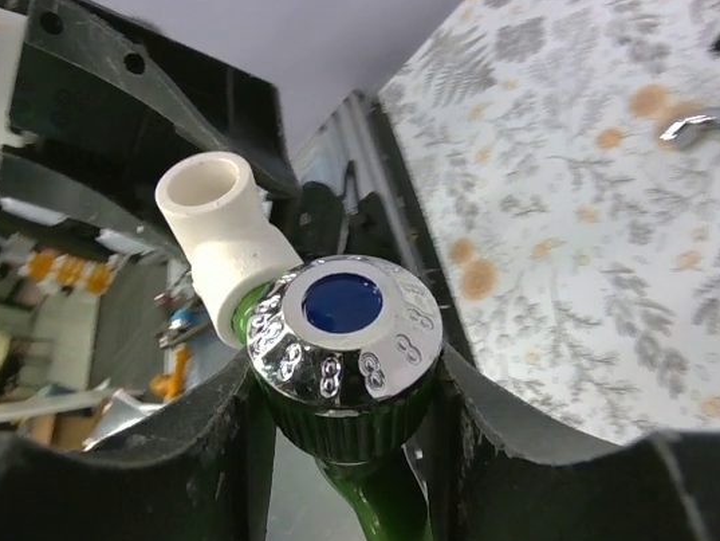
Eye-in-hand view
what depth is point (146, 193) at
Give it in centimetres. Around 23.1 centimetres
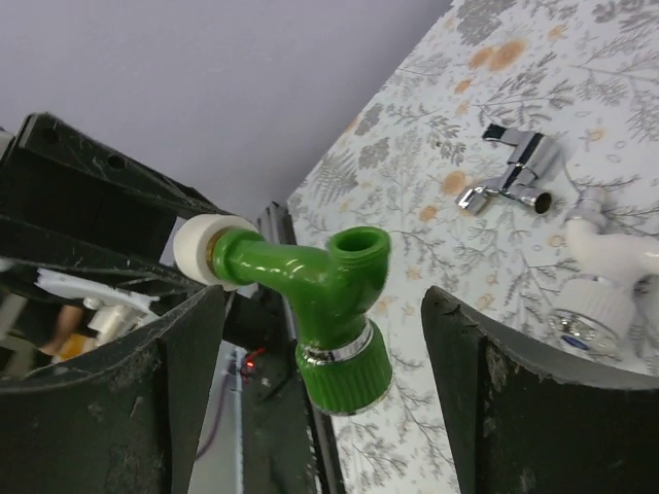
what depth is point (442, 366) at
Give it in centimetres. Around 12.3 centimetres
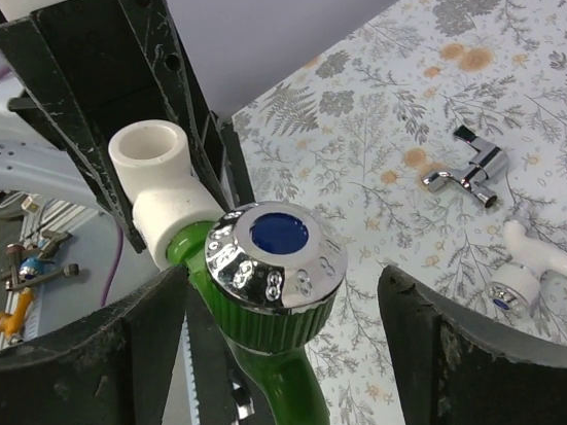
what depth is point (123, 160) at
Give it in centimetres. Around 17.3 centimetres
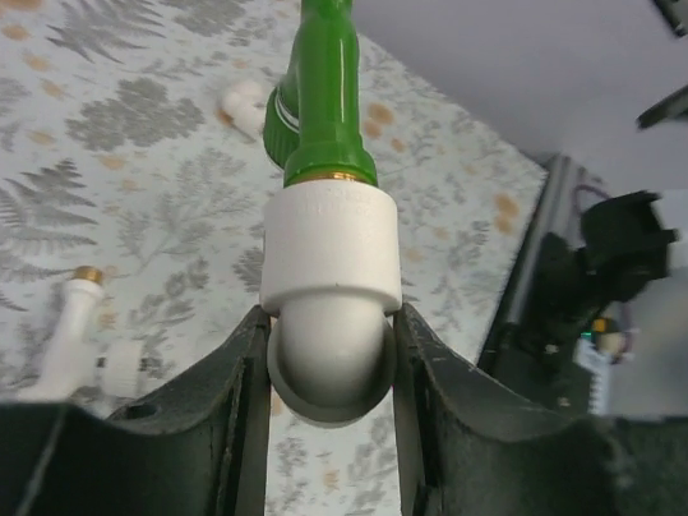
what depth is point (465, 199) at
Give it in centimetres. Around 62.1 centimetres
